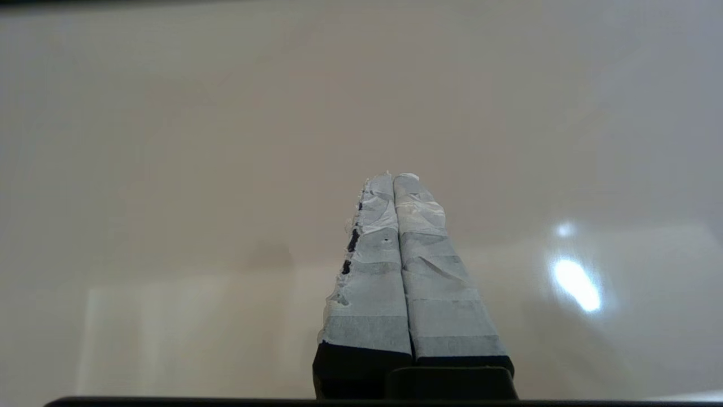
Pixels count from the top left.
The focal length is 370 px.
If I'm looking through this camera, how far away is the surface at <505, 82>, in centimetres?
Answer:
24.4 cm, roughly.
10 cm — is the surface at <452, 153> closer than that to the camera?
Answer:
No
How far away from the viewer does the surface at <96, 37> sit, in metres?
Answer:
I'd estimate 0.239 m.
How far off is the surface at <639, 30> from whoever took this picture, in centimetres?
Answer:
About 26.2 cm.
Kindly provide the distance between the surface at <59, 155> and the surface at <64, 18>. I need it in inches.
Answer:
3.9 in or so.
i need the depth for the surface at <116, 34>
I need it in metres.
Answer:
Around 0.241 m.
